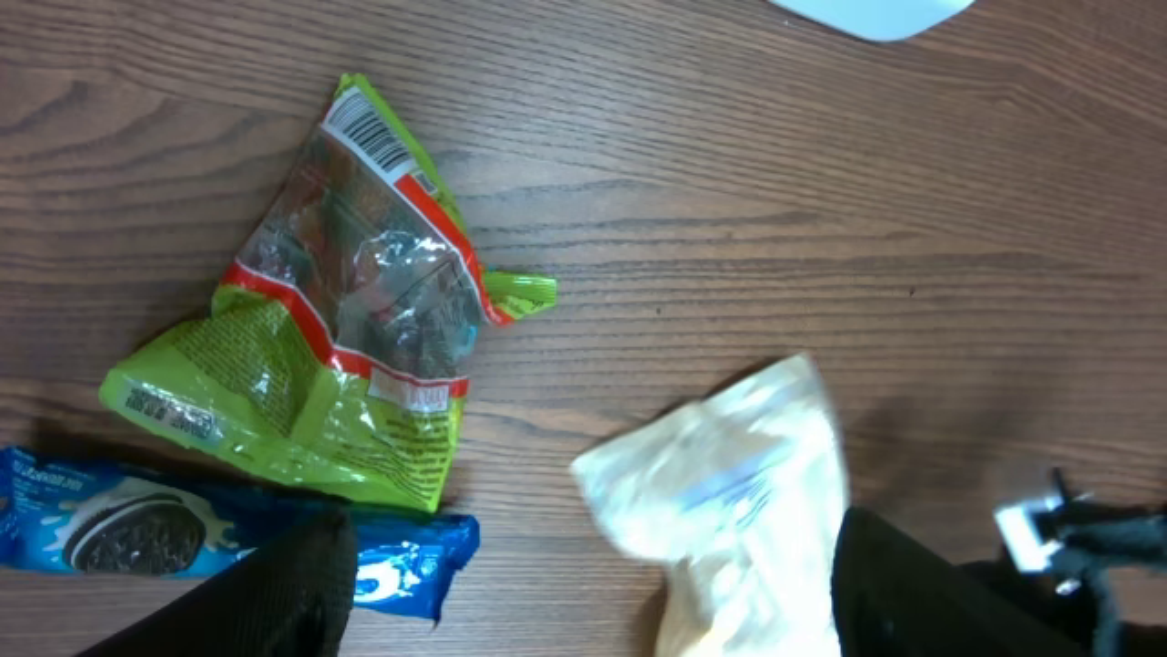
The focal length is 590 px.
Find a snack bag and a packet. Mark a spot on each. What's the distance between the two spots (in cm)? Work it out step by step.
Snack bag: pixel (310, 384), depth ≈ 22.8 cm
Packet: pixel (715, 490), depth ≈ 33.5 cm
Difference in the image plane ≈ 19.3 cm
Depth difference = 33.5 − 22.8 = 10.7 cm
Straight-line distance = √(difference in the image plane² + depth difference²) = √(19.3² + 10.7²) = 22.1 cm
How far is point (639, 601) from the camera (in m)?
0.346
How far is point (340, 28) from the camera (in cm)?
24.4
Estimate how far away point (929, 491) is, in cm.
38.7
